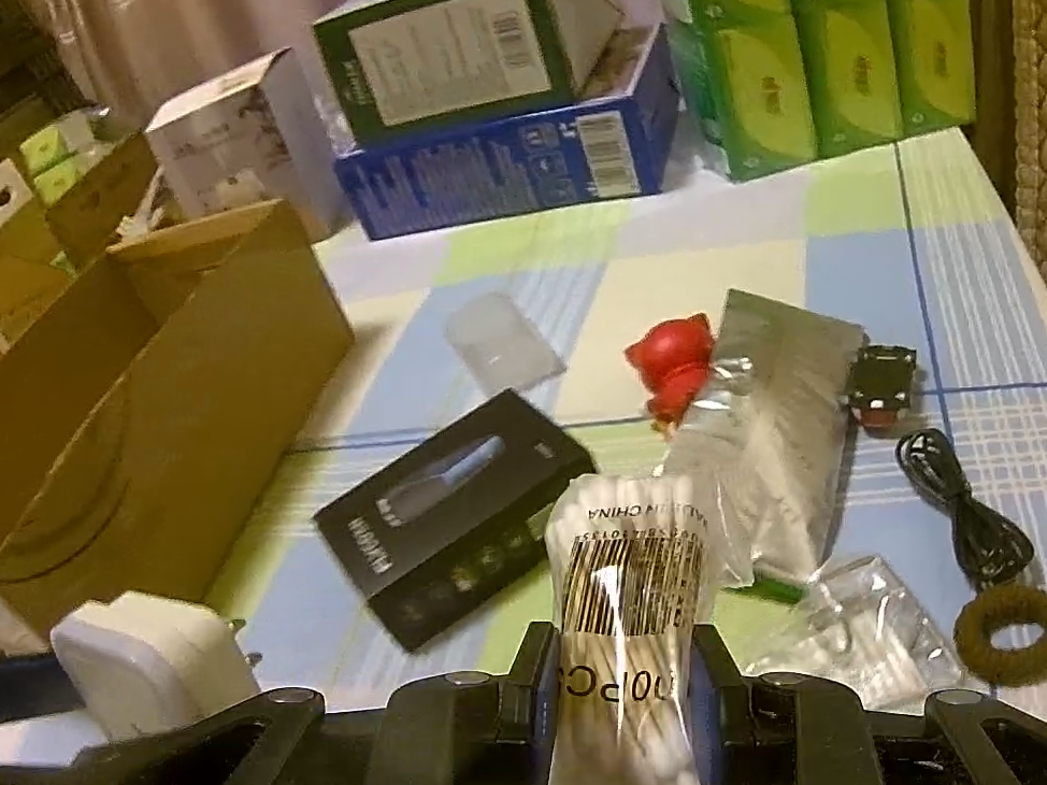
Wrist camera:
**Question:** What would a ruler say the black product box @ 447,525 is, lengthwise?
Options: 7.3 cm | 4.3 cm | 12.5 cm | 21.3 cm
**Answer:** 12.5 cm

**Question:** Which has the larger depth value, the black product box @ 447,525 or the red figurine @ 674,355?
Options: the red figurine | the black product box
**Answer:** the red figurine

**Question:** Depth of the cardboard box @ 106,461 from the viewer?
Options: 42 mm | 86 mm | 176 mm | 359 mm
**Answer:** 359 mm

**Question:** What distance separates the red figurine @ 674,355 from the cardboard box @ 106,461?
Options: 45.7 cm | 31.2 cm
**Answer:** 31.2 cm

